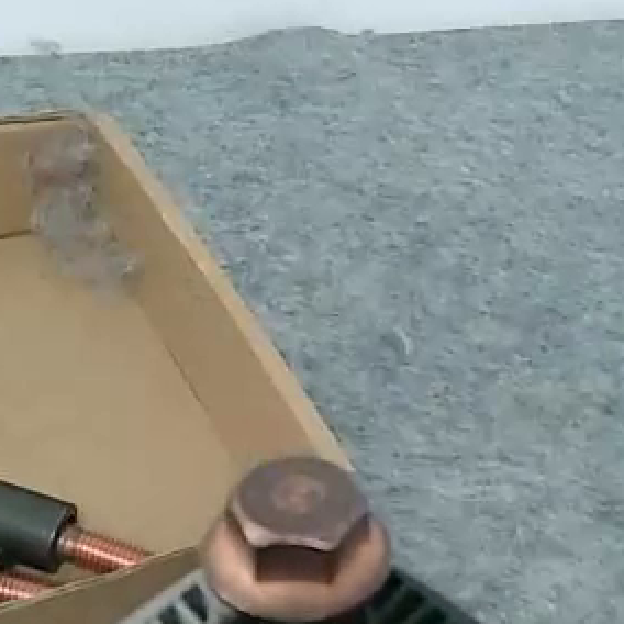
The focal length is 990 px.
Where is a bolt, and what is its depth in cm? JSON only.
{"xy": [299, 537], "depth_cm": 10.0}
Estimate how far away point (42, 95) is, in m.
0.384
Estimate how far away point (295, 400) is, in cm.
23.8
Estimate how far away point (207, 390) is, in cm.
27.7
